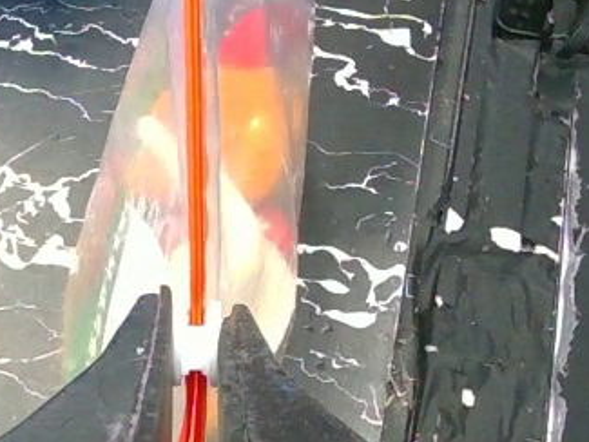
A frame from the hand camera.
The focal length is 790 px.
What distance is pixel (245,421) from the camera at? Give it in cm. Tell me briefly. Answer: Measured from the camera, pixel (245,421) is 8.8 centimetres away.
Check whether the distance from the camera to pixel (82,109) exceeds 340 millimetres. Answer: yes
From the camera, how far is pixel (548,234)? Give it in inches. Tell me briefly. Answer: The distance from the camera to pixel (548,234) is 17.1 inches.
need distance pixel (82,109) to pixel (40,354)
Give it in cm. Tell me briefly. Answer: Measured in 3D, the distance from pixel (82,109) to pixel (40,354) is 14.4 centimetres.
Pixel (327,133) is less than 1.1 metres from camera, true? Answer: yes
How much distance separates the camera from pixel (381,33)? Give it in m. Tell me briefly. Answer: The estimated depth of pixel (381,33) from the camera is 0.478 metres.
